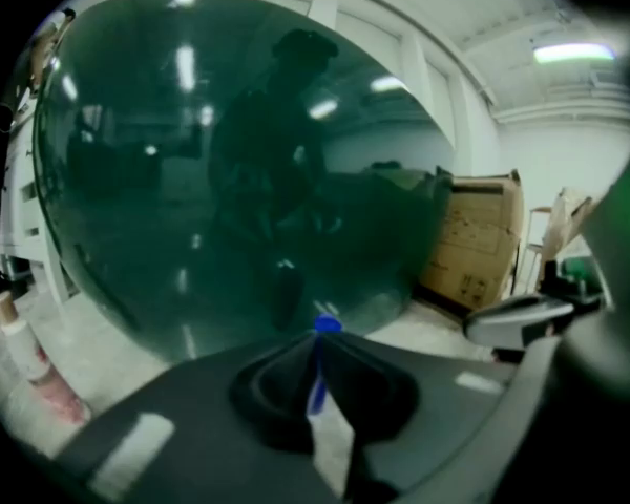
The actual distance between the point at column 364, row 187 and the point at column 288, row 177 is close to 11 cm.
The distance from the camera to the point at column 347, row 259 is 25 cm.
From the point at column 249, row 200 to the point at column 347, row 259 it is 17 cm.
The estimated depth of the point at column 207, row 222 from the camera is 15 cm.
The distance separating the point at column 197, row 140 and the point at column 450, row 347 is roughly 66 cm.
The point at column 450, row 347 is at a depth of 32 cm.
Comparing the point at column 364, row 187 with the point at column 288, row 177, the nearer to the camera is the point at column 288, row 177.
